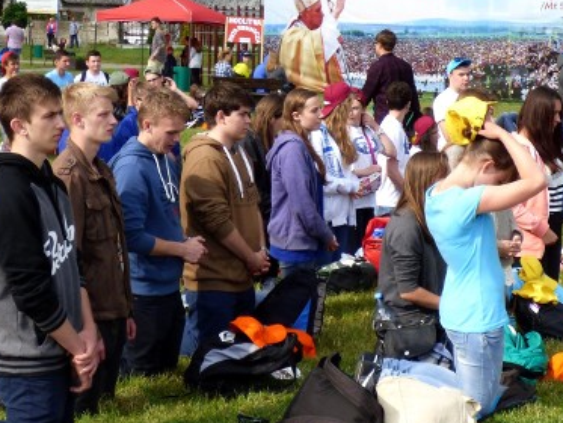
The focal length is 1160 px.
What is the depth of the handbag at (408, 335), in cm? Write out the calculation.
Opposite edges: (376, 335), (441, 333)
True size ≈ 37.4 cm
Size in pixels = √((441 − 376)² + (335 − 333)²) = 65 px
Distance from the camera = focal length × true size / size in pixels = 1160 × 37.4 / 65 = 667.4 cm
